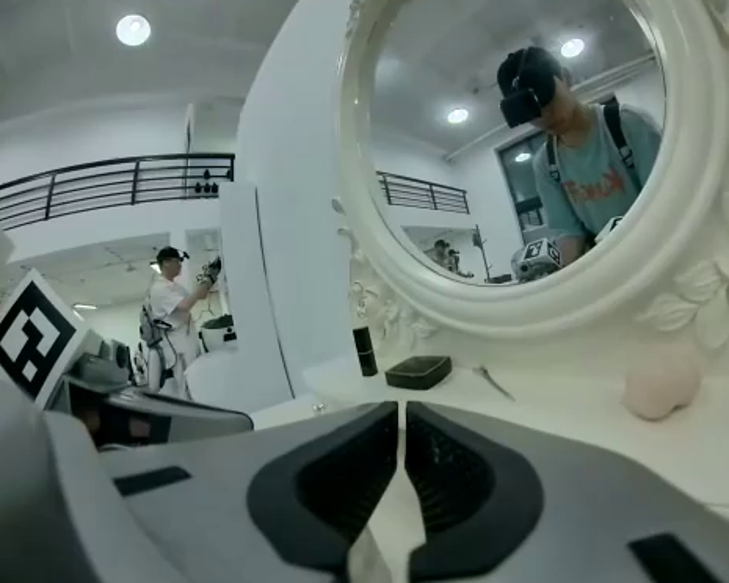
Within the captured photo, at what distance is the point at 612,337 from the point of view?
0.407 ft

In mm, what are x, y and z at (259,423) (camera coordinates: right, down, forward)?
(-227, 278, 456)

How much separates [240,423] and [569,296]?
10.65 inches

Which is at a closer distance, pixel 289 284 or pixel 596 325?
pixel 596 325

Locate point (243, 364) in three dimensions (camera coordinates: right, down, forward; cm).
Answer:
(-76.4, 45.6, 141.1)

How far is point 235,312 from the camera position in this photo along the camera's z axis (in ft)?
4.64

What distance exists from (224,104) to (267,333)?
497.1 cm

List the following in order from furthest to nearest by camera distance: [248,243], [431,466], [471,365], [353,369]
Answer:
[248,243] > [353,369] > [471,365] > [431,466]

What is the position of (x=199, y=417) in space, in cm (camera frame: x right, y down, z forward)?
(-10.9, 8.1, 13.2)

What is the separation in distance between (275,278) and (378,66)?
3.803 ft

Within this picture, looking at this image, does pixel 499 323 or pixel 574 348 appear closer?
pixel 574 348

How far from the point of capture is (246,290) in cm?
145.0

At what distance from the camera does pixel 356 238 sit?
419 millimetres

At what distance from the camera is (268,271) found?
4.719ft

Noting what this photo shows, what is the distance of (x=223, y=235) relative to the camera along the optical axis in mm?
1407

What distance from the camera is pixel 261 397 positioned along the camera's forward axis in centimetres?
143.5

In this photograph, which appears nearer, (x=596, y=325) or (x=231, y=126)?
(x=596, y=325)

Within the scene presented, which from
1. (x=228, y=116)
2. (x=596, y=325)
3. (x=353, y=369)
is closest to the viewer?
(x=596, y=325)

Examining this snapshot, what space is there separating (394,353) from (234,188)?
5.325ft

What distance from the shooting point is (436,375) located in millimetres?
254

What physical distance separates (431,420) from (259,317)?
1554mm

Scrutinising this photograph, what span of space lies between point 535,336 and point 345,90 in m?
0.53

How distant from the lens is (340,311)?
1.971 feet
